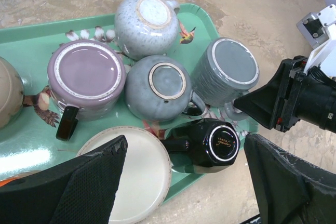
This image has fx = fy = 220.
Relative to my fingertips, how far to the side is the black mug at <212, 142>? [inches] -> right by 0.8 in
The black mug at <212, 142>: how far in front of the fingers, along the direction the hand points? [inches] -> 2.8 in
